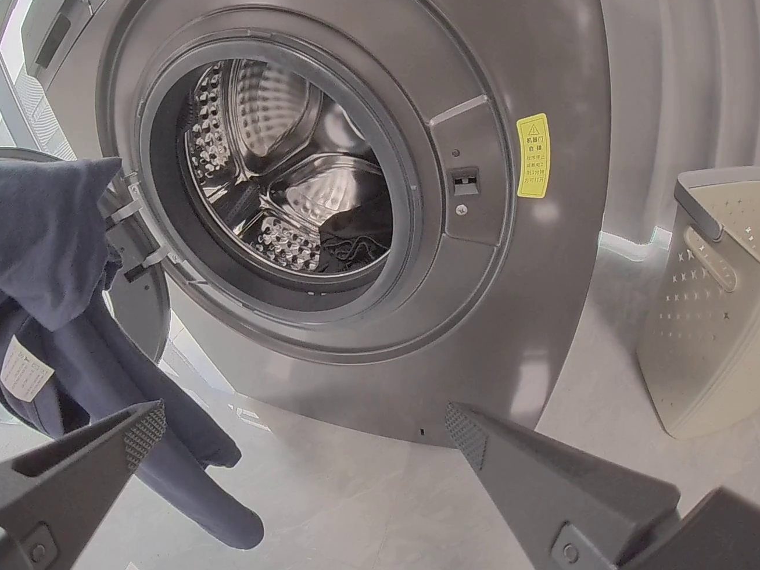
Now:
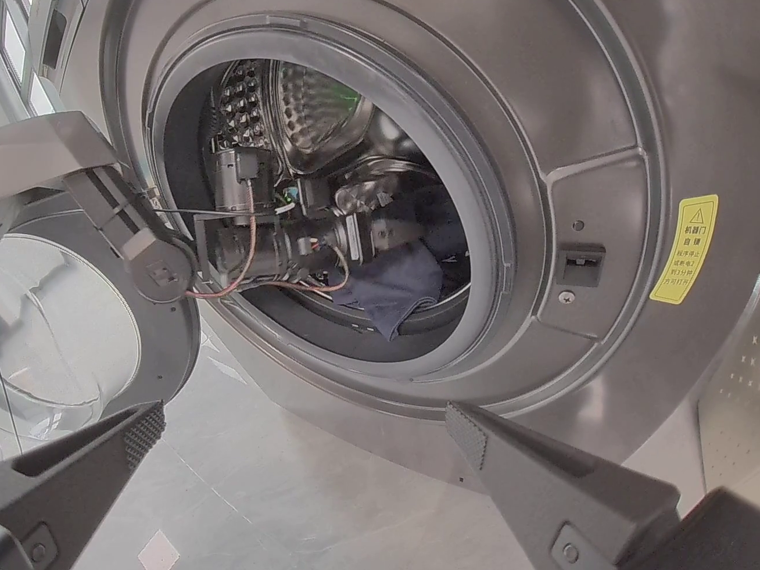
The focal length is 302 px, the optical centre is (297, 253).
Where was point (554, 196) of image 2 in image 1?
[435, 135]
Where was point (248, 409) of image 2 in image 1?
[215, 404]
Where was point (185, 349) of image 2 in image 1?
[156, 325]
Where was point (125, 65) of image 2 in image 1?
[122, 65]
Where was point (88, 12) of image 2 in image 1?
[94, 19]
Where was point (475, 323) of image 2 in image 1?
[401, 248]
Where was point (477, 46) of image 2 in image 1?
[377, 47]
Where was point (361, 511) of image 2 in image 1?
[334, 482]
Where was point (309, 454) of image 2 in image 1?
[278, 437]
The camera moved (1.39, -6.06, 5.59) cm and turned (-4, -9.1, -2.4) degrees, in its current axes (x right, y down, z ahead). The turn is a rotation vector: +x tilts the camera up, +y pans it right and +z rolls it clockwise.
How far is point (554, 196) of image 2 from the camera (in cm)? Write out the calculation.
Match in image 1: (435, 135)
Lens distortion: too large to triangulate
Depth by eye ~ 10.3 cm
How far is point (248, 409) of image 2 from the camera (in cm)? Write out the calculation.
Match in image 1: (215, 404)
Lens distortion: too large to triangulate
Depth by eye ~ 67.6 cm
